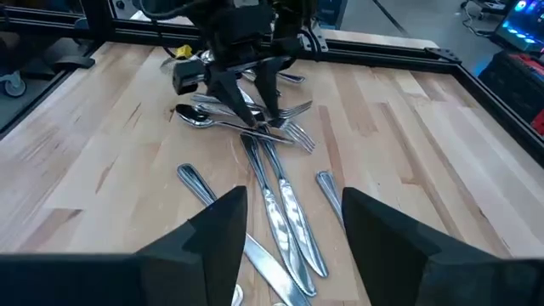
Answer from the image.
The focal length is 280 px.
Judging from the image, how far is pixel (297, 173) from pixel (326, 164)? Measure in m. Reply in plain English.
The actual distance between pixel (297, 173) and pixel (326, 164) is close to 0.045m.

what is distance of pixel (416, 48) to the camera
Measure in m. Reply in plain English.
Pixel (416, 48) is at a depth of 0.613m.

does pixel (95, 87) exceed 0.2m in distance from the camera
Yes.

